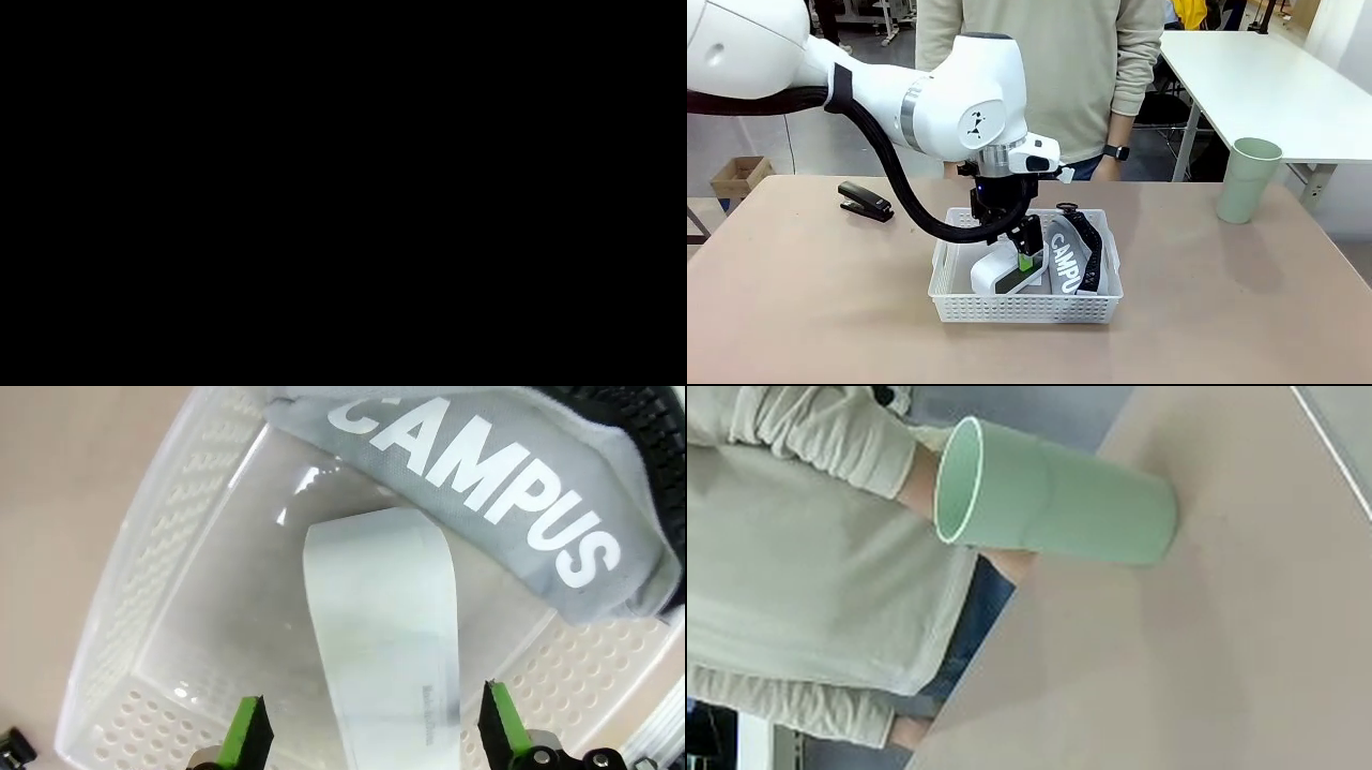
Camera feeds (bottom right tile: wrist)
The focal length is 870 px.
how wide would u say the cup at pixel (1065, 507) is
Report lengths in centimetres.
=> Roughly 7.2 cm
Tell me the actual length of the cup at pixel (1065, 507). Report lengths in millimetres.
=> Roughly 173 mm
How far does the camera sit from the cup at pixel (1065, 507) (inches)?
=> Roughly 22.2 in
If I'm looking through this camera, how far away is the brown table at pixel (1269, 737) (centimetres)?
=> Roughly 47.6 cm
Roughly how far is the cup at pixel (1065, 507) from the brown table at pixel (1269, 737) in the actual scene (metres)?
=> Roughly 0.201 m
